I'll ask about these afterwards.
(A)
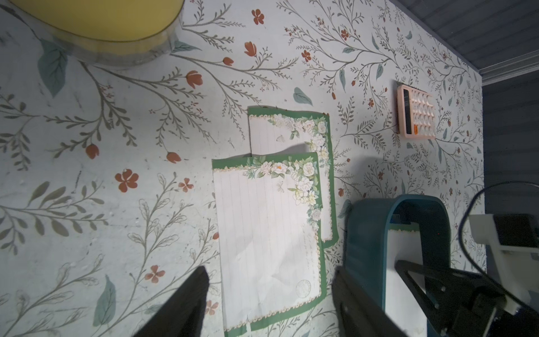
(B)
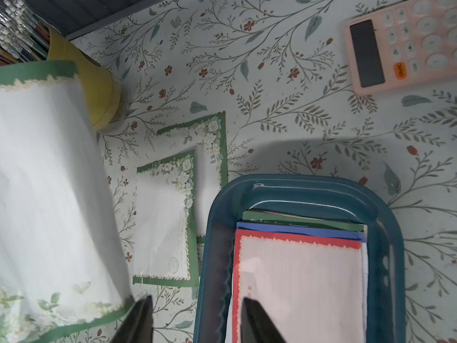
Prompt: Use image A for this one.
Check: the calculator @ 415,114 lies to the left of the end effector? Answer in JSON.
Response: {"result": false}

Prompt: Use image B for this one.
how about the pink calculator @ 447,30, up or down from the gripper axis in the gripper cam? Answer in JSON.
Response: {"result": "up"}

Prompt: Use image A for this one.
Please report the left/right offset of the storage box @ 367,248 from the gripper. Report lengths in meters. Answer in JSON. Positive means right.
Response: {"right_m": 0.118}

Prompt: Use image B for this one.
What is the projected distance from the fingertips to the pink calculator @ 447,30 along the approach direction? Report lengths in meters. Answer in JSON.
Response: {"result_m": 0.211}

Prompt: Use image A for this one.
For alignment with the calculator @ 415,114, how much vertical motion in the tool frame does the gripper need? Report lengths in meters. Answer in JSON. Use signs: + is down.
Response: {"down_m": -0.015}

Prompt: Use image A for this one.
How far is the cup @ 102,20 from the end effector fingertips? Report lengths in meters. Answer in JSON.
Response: {"result_m": 0.155}

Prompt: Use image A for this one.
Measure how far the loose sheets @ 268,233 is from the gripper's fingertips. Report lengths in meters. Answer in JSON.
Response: {"result_m": 0.119}

